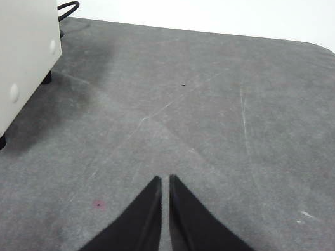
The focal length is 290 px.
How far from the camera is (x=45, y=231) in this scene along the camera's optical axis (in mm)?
222

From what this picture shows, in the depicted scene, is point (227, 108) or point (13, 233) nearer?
point (13, 233)

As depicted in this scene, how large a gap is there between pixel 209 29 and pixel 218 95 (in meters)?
0.313

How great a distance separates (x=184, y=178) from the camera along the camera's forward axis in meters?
0.286

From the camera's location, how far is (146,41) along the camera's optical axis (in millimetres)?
588

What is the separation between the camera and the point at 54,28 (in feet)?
1.195

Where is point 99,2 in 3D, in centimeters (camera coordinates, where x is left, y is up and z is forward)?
(15.5, 27.9, 64.1)

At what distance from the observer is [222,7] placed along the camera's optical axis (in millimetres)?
654

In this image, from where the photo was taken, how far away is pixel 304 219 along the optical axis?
26.5cm

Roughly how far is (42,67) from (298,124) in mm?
340

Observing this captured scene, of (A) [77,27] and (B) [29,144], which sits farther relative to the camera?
(A) [77,27]

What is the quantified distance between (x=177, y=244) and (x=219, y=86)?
382 millimetres

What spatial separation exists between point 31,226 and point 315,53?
0.671 metres

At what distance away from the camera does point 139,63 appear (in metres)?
0.493

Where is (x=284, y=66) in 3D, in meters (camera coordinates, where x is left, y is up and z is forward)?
(-0.229, 0.116, 0.564)

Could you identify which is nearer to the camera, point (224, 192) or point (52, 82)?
point (224, 192)

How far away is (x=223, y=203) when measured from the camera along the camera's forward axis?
0.266 meters
